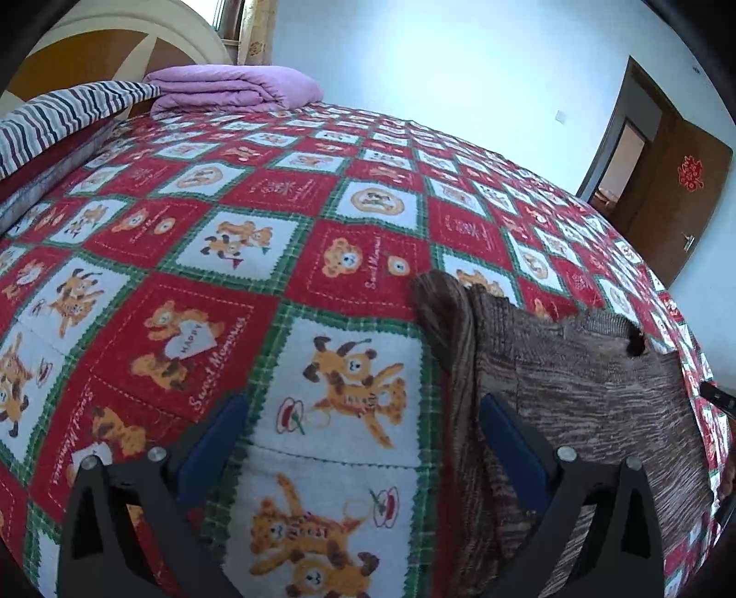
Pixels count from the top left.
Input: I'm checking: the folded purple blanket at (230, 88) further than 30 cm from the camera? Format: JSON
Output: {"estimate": true}
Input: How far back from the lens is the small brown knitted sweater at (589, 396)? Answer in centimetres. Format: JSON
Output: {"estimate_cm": 14.4}
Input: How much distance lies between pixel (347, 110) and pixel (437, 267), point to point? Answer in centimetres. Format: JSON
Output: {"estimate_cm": 92.0}
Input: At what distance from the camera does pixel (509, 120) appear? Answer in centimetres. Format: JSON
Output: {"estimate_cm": 140.3}
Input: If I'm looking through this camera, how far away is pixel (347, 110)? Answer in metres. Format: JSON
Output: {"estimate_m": 0.813}
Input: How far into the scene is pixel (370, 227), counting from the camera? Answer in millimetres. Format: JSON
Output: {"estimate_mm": 226}
